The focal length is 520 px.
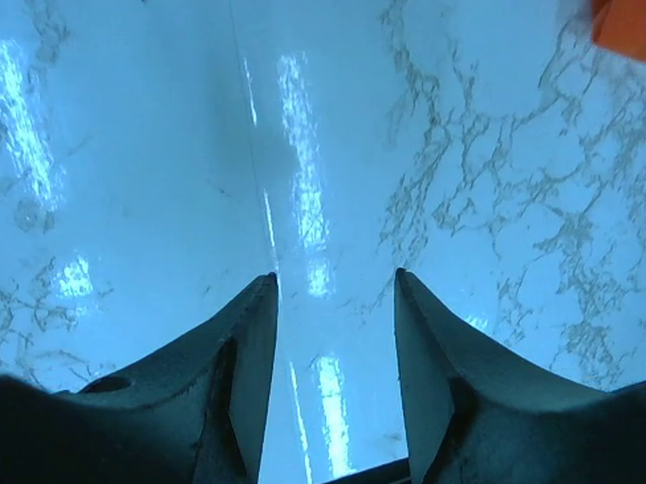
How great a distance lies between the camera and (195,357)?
9.0 centimetres

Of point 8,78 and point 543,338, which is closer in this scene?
point 8,78

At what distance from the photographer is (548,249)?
0.25m

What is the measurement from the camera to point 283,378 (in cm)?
24.0

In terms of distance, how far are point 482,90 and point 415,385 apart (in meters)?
0.14

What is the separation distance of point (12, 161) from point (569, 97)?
0.22 meters

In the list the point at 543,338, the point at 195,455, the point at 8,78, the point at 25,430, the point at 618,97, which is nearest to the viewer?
the point at 25,430

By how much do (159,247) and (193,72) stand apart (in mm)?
67

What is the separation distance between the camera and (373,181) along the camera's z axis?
213mm

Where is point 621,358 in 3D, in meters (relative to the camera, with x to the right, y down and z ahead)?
(0.176, 0.069, 0.301)

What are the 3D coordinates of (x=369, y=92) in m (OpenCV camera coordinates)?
(0.018, -0.058, 0.197)

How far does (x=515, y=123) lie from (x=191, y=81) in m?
0.14

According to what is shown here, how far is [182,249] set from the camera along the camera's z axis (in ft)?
0.67

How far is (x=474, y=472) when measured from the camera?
2.46 inches

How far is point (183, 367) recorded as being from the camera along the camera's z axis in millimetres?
85

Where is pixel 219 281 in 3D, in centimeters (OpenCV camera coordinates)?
(-4.2, 1.6, 21.2)

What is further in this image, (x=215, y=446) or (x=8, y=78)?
(x=8, y=78)

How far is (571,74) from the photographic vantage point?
0.22 metres

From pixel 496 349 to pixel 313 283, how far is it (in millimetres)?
135

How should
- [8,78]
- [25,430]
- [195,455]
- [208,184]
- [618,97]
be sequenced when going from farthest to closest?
[618,97] > [208,184] > [8,78] > [195,455] > [25,430]

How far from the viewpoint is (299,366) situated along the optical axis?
0.786 feet

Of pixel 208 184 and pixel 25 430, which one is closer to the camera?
pixel 25 430

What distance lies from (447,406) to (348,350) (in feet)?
0.56
